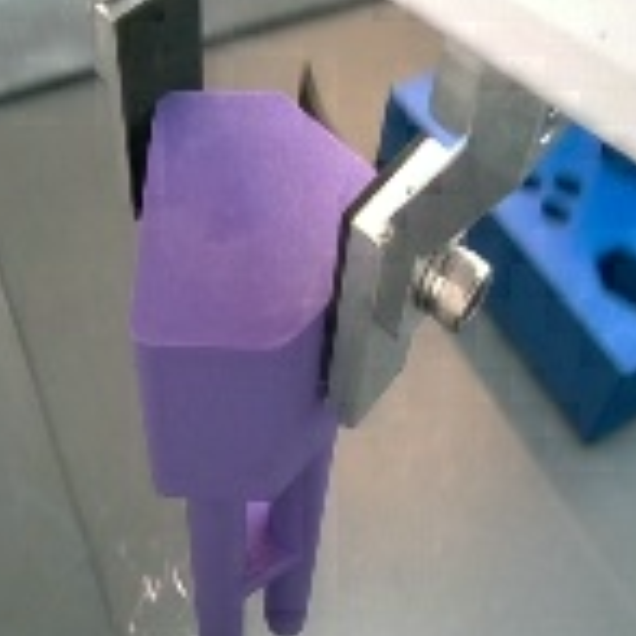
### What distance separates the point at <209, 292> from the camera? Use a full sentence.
Relative to the camera, the point at <209, 292> sits at a depth of 115 millimetres.

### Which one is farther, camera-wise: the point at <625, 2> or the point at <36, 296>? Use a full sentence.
Of the point at <625, 2> and the point at <36, 296>, the one sitting further away is the point at <36, 296>.

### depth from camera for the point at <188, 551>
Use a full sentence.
The image puts the point at <188, 551> at a depth of 347 millimetres.

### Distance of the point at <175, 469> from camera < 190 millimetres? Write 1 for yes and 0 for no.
1

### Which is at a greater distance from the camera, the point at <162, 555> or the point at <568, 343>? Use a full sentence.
Between the point at <162, 555> and the point at <568, 343>, the greater distance from the camera belongs to the point at <568, 343>.

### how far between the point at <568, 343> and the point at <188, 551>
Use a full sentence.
As the crow flies, the point at <568, 343> to the point at <188, 551> is 240 millimetres.

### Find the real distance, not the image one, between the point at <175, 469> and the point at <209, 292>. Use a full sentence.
The actual distance between the point at <175, 469> and the point at <209, 292> is close to 31 millimetres.

